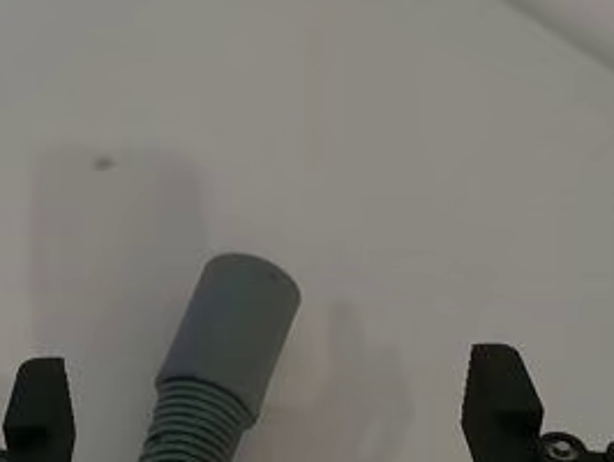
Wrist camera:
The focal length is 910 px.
[request] What's the camera's distance to the point at <398, 375>? I need it in inches. Return JSON.
[reply] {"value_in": 11.2}
[request] Is the point at <28, 75> at a shallower depth than the point at <10, 292>? Return JSON.
[reply] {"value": false}
[request] At what distance from the camera does the point at <116, 218> appear? I need it in inches. Return JSON.
[reply] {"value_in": 11.4}
[request] What's the distance from my viewpoint to the point at <601, 359>? I need it in inches. Return JSON.
[reply] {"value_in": 11.9}
